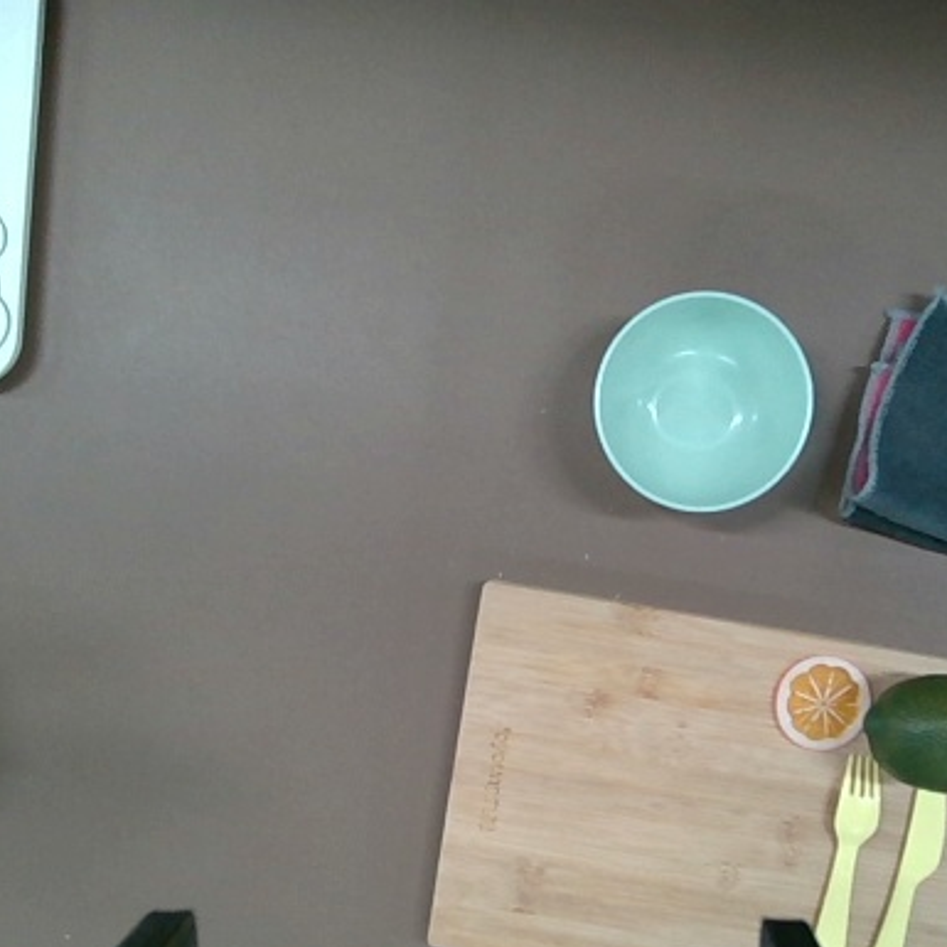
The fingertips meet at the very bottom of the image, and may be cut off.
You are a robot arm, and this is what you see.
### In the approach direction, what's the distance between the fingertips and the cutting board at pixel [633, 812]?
41.1 cm

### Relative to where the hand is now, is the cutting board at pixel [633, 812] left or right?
right

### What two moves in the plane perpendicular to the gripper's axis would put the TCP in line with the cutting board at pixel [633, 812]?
right: 6.6 cm; down: 12.3 cm

